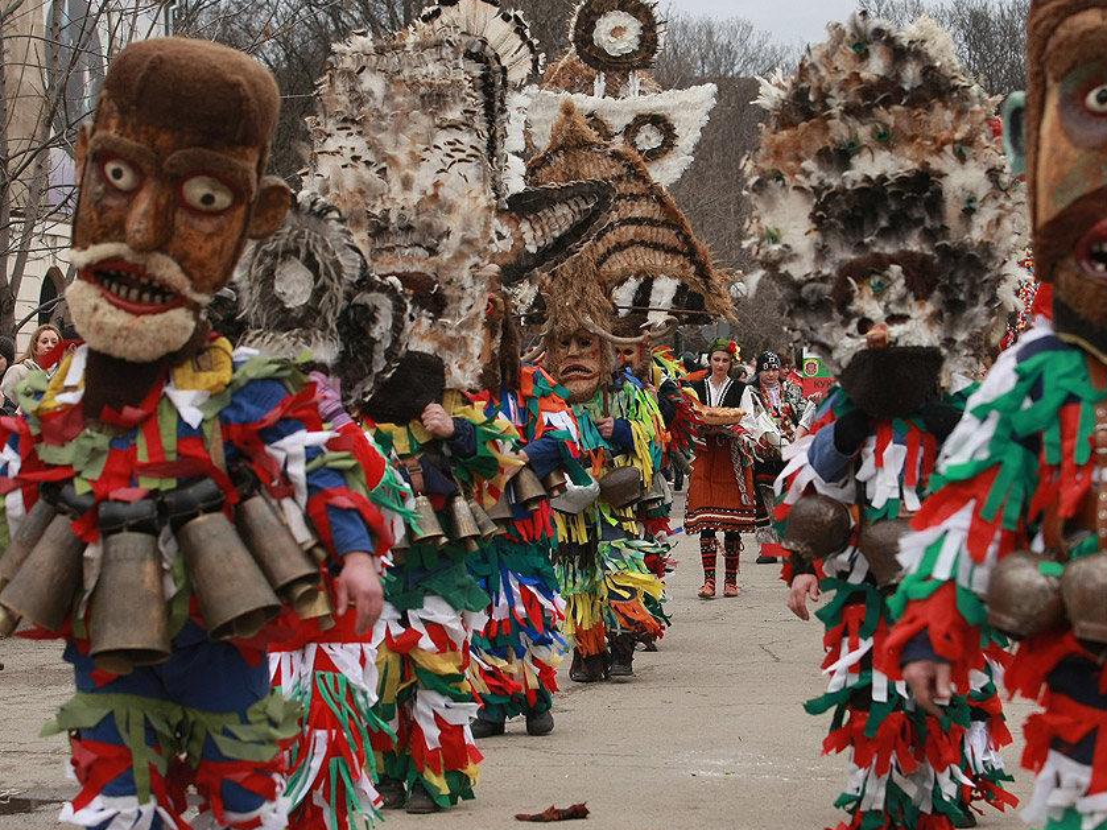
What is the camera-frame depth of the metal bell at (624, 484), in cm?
970.3
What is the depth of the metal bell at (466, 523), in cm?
652.3
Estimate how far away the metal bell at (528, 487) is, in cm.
733.2
